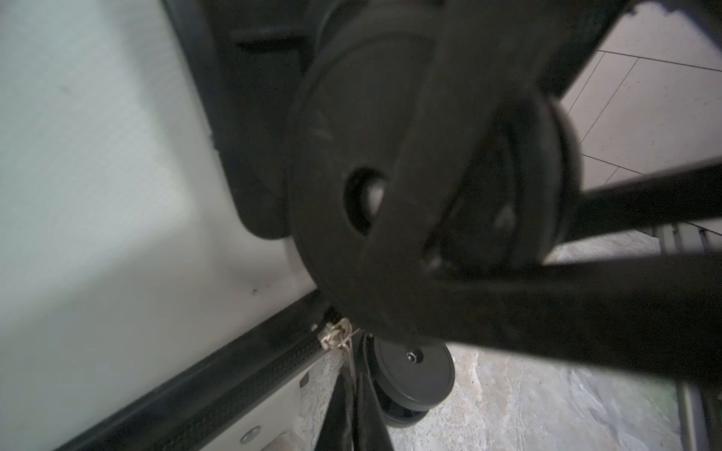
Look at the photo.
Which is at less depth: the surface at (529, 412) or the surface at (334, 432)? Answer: The surface at (334, 432)
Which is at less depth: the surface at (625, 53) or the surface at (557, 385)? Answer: The surface at (557, 385)
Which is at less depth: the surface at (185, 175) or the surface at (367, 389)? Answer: The surface at (185, 175)
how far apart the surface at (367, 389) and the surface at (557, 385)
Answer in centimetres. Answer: 22.0cm
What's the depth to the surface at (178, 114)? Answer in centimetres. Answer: 5.0cm
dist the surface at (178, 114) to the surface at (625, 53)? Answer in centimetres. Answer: 57.3cm
